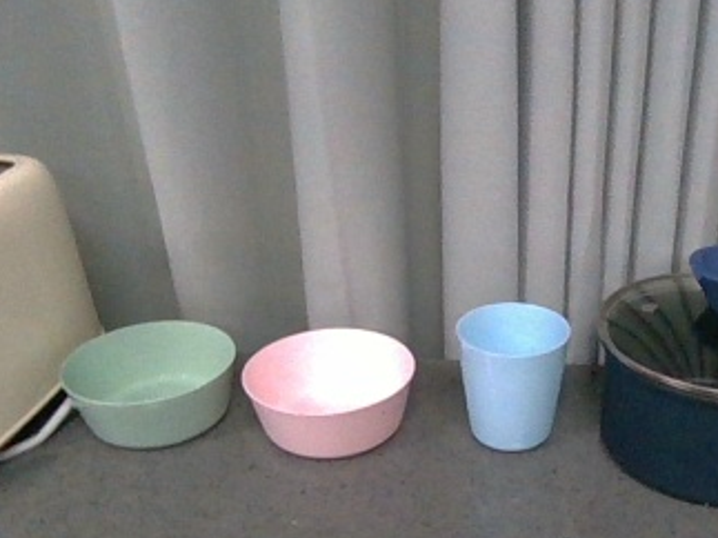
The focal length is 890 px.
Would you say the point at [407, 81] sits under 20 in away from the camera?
No.
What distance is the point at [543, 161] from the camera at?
24 in.
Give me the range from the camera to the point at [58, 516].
22 in.
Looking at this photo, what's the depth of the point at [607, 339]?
21 in.
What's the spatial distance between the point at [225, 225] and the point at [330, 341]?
5 in.
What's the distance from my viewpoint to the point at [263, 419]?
23 in.
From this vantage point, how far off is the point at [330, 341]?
26 in.
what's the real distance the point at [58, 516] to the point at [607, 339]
14 in.
